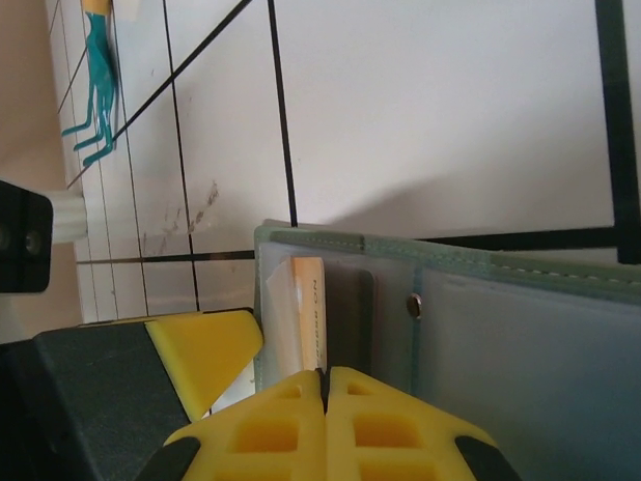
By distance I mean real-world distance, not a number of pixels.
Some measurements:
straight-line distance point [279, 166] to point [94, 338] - 8 cm
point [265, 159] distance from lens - 16 cm
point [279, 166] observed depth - 15 cm
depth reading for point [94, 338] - 12 cm
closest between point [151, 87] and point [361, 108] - Point [361, 108]
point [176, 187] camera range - 23 cm
